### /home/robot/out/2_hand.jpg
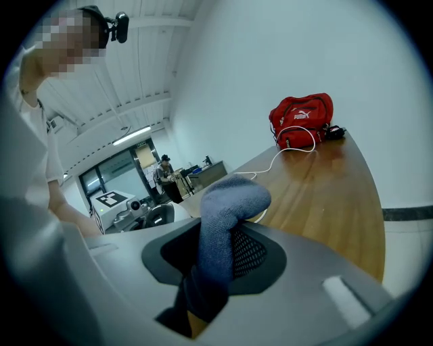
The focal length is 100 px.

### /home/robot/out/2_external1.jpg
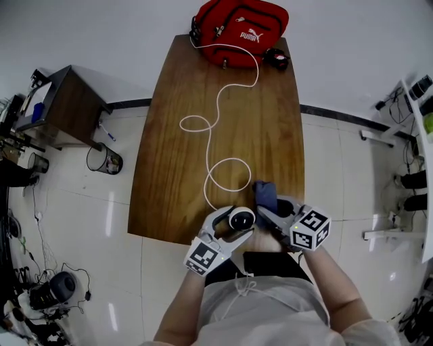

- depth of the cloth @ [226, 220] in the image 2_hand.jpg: 7.7 centimeters
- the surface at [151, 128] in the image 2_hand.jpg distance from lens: 336.3 centimeters
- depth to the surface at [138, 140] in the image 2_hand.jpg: 327.7 centimeters
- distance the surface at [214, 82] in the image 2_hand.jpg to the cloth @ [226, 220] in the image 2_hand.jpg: 147.4 centimeters
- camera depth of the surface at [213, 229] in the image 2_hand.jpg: 7.6 centimeters
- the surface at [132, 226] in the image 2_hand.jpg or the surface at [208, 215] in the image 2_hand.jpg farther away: The surface at [132, 226] in the image 2_hand.jpg
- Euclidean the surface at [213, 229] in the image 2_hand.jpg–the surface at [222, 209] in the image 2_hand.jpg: 1.8 centimeters
